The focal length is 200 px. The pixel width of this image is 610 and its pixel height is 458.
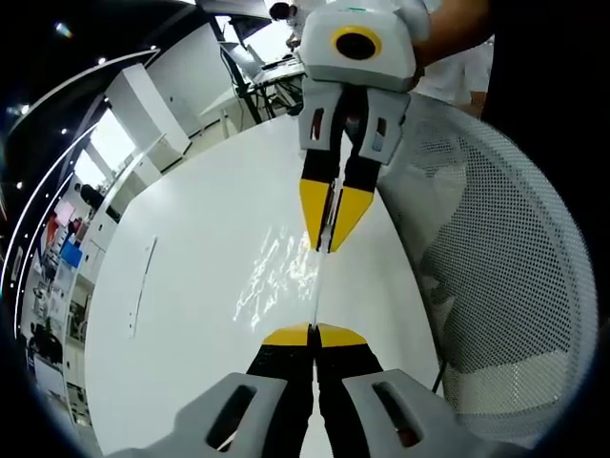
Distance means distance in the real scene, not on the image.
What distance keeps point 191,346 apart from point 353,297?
272mm

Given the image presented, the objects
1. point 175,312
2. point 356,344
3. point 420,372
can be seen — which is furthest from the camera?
point 175,312

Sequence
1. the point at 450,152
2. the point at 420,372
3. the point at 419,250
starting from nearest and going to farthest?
the point at 420,372 → the point at 450,152 → the point at 419,250

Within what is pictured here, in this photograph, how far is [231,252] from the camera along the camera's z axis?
34.0cm

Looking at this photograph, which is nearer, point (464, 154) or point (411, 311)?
point (464, 154)

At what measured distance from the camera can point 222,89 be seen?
318.5 centimetres

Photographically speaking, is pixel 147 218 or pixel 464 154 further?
pixel 147 218

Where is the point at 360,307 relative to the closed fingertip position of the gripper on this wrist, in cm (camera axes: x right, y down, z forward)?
(6.4, 4.4, 10.1)

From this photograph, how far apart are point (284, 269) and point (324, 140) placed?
0.202m

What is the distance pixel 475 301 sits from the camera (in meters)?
0.153

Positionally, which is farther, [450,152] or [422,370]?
[450,152]

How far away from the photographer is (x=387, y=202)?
1.027 feet

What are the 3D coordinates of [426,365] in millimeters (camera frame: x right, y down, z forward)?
(129, 152, 157)

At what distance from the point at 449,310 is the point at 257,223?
33.3cm

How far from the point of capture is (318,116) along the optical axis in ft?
0.421

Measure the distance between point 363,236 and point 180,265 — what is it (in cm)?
36.9

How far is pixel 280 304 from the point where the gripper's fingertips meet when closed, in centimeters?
14.7

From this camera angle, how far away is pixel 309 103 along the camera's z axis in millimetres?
125

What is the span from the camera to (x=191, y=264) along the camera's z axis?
35.4 centimetres

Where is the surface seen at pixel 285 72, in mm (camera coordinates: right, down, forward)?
(-94, -599, 605)

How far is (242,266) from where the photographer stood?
0.313 meters

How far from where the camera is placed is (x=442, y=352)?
0.168m

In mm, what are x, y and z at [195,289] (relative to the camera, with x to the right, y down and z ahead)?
(-208, 110, 314)

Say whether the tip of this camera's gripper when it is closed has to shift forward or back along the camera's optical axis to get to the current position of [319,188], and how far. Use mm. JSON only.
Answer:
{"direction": "forward", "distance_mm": 20}

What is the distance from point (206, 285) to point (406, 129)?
409mm

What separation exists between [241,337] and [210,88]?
4658 mm

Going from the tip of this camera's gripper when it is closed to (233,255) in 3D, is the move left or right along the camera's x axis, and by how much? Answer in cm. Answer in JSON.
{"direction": "left", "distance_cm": 13.0}
